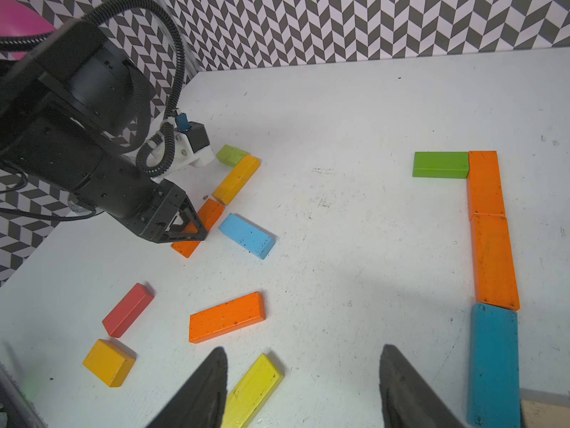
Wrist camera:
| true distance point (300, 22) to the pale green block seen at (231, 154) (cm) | 31 |
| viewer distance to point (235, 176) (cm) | 40 |
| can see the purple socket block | No |
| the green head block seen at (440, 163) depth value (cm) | 29 |
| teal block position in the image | (493, 362) |
